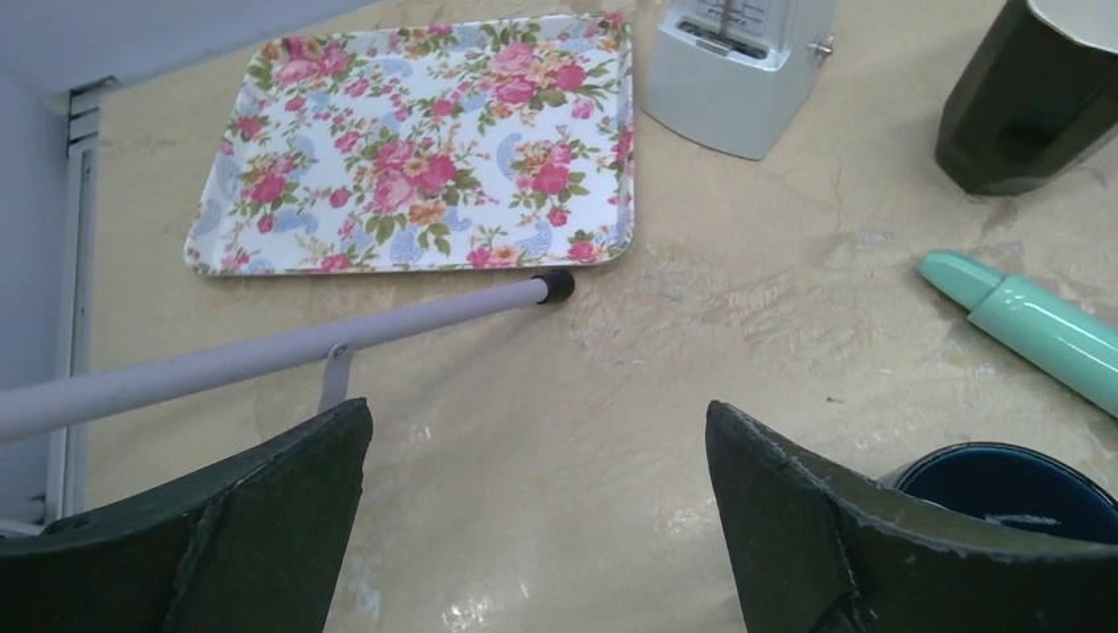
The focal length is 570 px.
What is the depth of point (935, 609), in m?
0.058
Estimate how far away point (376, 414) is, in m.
0.325
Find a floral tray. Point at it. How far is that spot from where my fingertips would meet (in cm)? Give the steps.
Where the fingertips would meet: pixel (537, 414), depth ≈ 14.8 cm
Floral tray: pixel (422, 144), depth ≈ 39.9 cm
Forward = object depth − fingertip depth = 39.9 − 14.8 = 25.1 cm
Right of the fingertips ≈ -9.5 cm
Down from the fingertips ≈ -14.9 cm
Distance = √(forward² + right² + down²) = √(25.1² + (-9.5)² + (-14.9)²) = 30.7 cm
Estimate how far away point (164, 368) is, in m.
0.168
